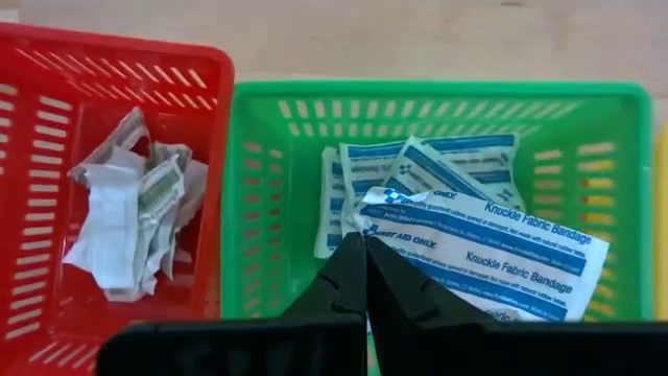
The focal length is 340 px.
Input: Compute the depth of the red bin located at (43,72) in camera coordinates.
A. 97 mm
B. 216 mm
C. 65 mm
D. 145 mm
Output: D
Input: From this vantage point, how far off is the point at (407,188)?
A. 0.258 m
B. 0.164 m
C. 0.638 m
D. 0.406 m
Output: B
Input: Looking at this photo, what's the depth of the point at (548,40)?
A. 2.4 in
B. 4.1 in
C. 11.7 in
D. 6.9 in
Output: D
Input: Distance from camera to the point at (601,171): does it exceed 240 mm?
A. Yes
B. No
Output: B
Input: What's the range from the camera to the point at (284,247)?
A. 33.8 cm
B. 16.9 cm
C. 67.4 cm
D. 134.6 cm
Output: B
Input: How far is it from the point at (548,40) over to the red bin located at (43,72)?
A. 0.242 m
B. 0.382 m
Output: A
